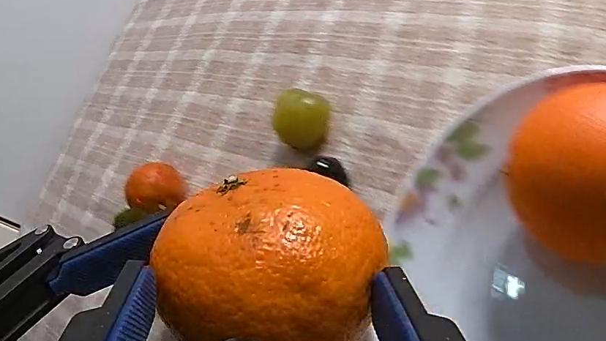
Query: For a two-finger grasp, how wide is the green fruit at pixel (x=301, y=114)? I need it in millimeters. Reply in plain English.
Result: The real-world width of the green fruit at pixel (x=301, y=114) is close to 30 millimeters.
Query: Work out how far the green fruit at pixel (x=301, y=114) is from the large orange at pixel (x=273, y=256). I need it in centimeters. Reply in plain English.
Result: The straight-line distance between the green fruit at pixel (x=301, y=114) and the large orange at pixel (x=273, y=256) is 14.5 centimeters.
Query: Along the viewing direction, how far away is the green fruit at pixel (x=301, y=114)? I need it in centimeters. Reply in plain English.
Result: Looking through the camera, the green fruit at pixel (x=301, y=114) is about 24.2 centimeters away.
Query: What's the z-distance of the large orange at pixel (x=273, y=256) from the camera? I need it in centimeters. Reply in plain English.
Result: The large orange at pixel (x=273, y=256) lies at roughly 10.6 centimeters from the camera.
